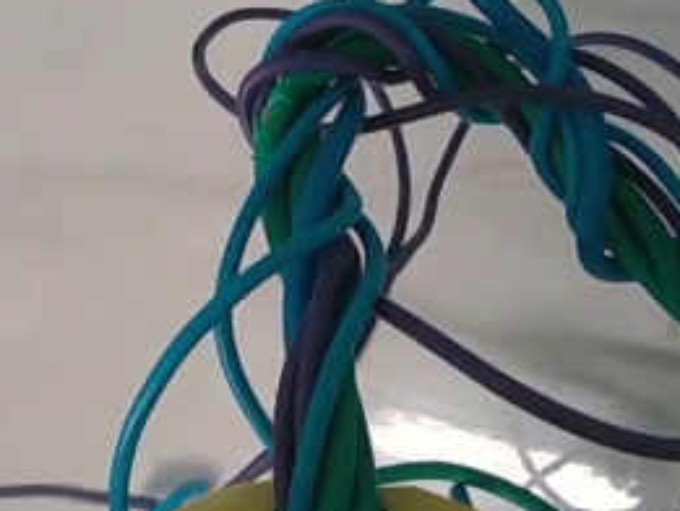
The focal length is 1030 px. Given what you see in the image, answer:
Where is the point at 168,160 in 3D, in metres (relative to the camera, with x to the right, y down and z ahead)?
(-0.038, -0.021, 0.225)

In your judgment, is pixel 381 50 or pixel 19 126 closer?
pixel 381 50

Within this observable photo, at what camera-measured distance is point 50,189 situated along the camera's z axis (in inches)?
9.76

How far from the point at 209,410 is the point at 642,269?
0.459 feet

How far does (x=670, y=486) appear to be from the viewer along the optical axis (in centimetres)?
17.7

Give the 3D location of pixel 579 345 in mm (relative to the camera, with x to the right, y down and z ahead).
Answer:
(42, 15, 180)

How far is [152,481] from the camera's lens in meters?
0.250

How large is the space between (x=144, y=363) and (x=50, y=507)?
6.0cm

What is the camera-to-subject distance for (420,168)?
19.0 centimetres

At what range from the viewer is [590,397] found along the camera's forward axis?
0.182m

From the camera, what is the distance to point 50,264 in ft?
0.832

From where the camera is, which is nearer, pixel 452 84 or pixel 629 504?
pixel 452 84

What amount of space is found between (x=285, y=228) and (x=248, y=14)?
119 millimetres

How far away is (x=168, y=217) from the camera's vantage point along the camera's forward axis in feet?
0.749

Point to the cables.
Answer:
[545, 178]

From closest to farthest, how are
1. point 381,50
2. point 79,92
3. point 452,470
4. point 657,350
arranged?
1. point 381,50
2. point 657,350
3. point 452,470
4. point 79,92

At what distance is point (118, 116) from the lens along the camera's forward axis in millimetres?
230

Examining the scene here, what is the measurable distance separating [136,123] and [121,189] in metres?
0.016
